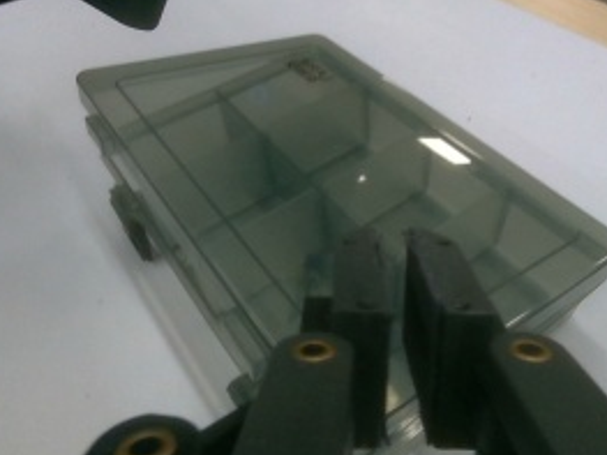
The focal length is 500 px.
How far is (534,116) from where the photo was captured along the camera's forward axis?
0.29 m

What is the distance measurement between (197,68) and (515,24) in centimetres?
23.8

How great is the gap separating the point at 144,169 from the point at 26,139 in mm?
136

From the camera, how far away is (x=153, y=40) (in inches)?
15.23

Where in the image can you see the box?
[301, 165]

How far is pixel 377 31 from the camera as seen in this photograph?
370 mm

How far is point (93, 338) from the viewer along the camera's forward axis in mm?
225

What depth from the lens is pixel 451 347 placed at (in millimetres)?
76

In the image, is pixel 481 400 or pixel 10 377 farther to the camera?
pixel 10 377

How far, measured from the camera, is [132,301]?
236 mm

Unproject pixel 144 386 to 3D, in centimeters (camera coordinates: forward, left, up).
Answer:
(20.8, 6.4, -6.5)

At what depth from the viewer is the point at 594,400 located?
0.188ft

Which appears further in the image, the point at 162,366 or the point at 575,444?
the point at 162,366

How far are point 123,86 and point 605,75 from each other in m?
0.29

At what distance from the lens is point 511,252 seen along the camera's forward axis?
0.19 m

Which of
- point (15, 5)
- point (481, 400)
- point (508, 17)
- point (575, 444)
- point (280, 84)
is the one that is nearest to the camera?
point (575, 444)

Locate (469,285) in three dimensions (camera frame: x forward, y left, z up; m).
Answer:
(0.083, -0.028, -0.010)
